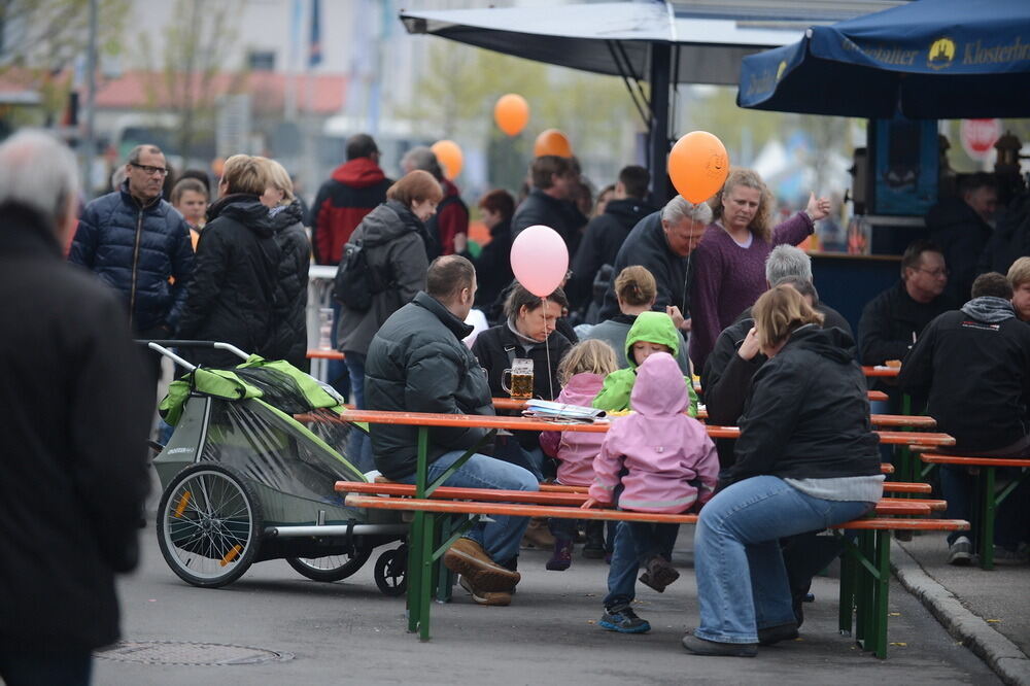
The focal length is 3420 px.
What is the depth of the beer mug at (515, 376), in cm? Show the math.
Edges: (517, 357), (517, 399)
Actual span ≈ 21.6 cm
Span in the image = 399 − 357 = 42 px
Distance from the camera = focal length × actual span / span in the image = 3420 × 21.6 / 42 = 1758.9 cm
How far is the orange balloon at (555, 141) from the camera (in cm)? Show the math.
Edges: (533, 147), (571, 147)
Actual span ≈ 37.9 cm
Span in the image = 571 − 533 = 38 px
Distance from the camera = focal length × actual span / span in the image = 3420 × 37.9 / 38 = 3411.0 cm
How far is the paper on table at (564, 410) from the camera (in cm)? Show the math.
Edges: (525, 407), (605, 416)
Actual span ≈ 36.4 cm
Span in the image = √((605 − 525)² + (416 − 407)²) = 81 px
Distance from the camera = focal length × actual span / span in the image = 3420 × 36.4 / 81 = 1536.9 cm
